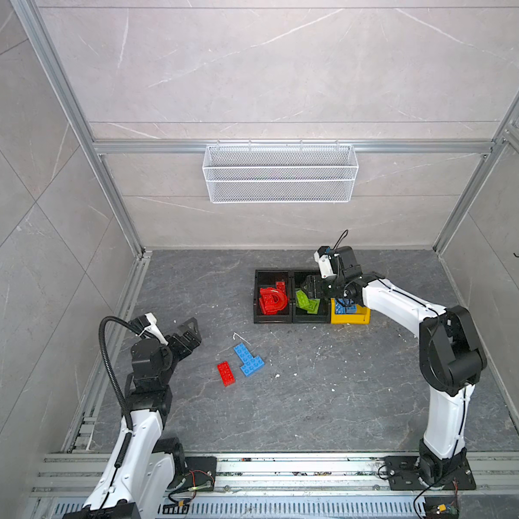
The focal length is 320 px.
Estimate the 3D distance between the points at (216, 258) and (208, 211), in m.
0.18
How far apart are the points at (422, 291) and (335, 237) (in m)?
0.37
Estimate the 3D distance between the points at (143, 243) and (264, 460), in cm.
89.6
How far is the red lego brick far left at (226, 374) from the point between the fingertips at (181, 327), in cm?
18.8
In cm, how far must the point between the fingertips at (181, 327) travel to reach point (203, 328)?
16.8
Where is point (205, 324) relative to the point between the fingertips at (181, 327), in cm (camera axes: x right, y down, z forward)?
2.6, 1.9, 17.3
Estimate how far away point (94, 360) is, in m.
0.99
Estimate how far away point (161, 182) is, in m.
1.04
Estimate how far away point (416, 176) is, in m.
1.03
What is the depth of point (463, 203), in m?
1.08
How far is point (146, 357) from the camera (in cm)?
61.7
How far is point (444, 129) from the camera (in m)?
0.92
